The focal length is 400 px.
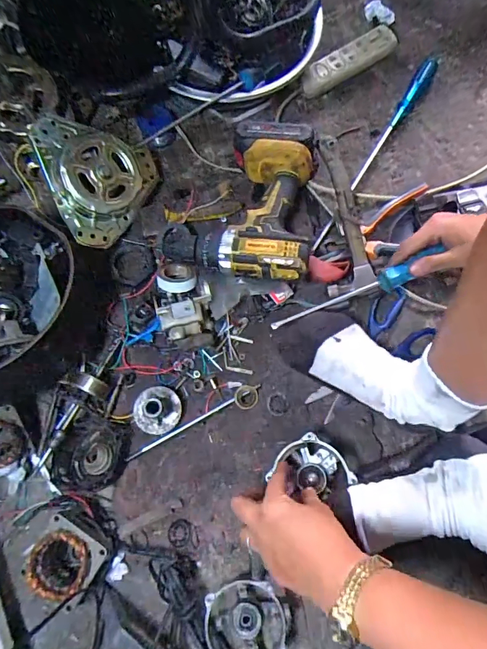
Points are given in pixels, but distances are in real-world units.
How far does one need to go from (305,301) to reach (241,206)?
170 millimetres

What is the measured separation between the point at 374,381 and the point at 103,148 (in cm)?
44.9

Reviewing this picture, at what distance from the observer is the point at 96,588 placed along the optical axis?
458mm

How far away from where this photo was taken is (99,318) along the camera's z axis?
541 mm

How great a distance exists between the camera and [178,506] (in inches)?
18.88

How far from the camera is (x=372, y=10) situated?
2.220 feet

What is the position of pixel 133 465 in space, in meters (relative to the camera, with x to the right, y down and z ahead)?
(-0.138, 0.176, 0.502)

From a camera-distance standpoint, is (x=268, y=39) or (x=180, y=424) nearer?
(x=180, y=424)

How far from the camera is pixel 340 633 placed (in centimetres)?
28.7

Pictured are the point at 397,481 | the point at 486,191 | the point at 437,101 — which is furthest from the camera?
the point at 437,101

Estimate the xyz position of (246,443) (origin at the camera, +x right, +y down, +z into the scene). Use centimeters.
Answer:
(0.4, 15.0, 50.7)

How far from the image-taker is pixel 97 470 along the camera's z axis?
492mm

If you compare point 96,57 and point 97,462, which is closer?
point 97,462

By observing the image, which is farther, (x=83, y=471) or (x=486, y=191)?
(x=486, y=191)

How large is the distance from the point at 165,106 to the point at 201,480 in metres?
0.530

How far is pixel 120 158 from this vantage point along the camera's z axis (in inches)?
21.20

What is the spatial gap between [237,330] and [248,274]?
0.076m

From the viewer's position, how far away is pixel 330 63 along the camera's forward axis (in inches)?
25.36

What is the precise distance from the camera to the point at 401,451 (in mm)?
498

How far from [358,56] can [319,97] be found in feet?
0.309

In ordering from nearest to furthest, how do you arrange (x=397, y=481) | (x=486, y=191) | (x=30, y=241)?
(x=397, y=481) < (x=30, y=241) < (x=486, y=191)

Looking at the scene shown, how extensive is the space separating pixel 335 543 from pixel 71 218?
1.597 ft

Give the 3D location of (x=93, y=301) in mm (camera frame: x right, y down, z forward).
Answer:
(-201, -31, 537)
